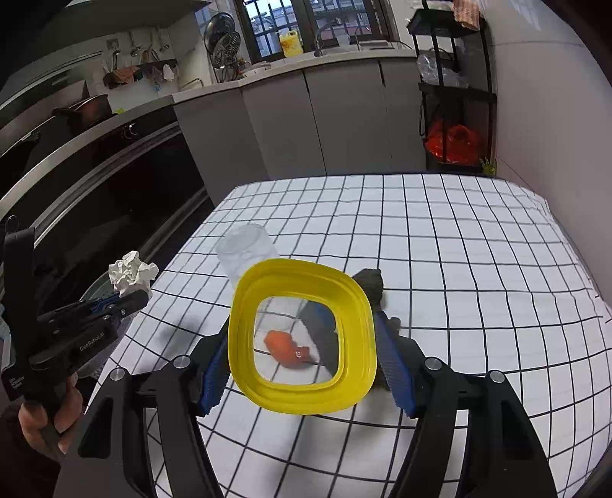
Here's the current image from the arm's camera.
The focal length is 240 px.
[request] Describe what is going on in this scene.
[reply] A black gripper is holding a yellow, rounded-square ring above a white surface with a dark grid pattern, where a small orange object and a dark object also lie. To the left, a hand holds another black gripper with something white and crumpled at its tip. Behind are grey kitchen cabinets, a counter under a window and a black shelf.
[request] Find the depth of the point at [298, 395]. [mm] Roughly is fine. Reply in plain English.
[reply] Somewhere near 94mm.
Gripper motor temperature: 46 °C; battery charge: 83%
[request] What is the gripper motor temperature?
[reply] 46 °C
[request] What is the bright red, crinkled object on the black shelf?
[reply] A plastic bag
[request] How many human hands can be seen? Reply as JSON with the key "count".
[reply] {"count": 1}
